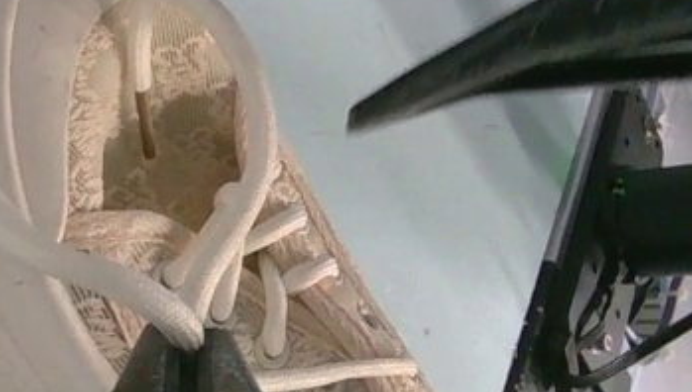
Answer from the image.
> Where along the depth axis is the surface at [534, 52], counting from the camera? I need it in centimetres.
The camera is 15.5 centimetres from the surface at [534, 52].
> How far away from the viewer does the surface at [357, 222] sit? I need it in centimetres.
I'd estimate 33.6 centimetres.
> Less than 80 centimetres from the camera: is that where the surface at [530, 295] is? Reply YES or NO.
YES
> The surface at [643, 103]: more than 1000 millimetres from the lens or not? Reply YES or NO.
NO
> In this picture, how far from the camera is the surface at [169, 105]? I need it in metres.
0.204 metres, roughly.
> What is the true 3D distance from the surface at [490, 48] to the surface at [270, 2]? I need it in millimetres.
Looks like 164 millimetres.
